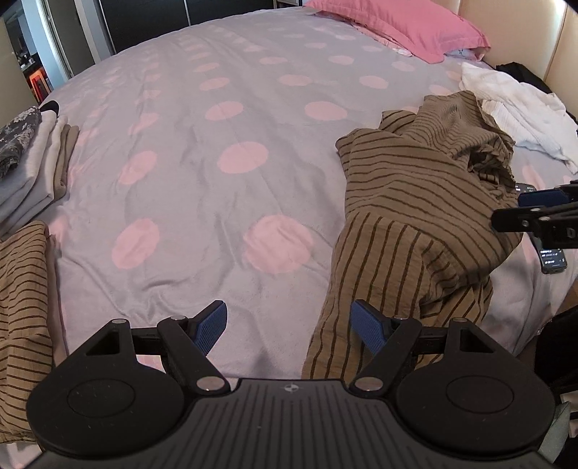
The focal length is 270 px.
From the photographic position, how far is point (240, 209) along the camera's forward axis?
293mm

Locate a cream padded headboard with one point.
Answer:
[520, 39]

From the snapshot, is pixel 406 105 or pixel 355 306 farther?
pixel 406 105

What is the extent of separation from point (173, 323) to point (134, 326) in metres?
0.18

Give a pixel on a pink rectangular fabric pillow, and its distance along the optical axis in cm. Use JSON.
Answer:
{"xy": [401, 26], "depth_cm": 59.2}

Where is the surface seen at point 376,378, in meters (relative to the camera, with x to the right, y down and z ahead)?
(0.022, 0.036, 0.063)

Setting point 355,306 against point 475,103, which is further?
point 475,103

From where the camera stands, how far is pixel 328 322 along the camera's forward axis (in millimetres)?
206

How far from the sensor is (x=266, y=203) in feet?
0.97

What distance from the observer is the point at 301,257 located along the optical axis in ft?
0.85

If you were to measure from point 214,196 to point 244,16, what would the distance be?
1.20m

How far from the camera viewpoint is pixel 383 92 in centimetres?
44.4

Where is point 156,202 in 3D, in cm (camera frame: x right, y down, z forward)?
(-16.8, -5.0, 30.2)

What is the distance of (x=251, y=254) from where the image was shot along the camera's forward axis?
263mm

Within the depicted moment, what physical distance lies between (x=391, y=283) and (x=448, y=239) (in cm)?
5.7

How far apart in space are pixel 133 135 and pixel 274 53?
1.374 ft

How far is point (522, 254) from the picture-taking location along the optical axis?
245 mm

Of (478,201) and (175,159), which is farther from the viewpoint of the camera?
(175,159)

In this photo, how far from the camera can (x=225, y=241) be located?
0.888 feet
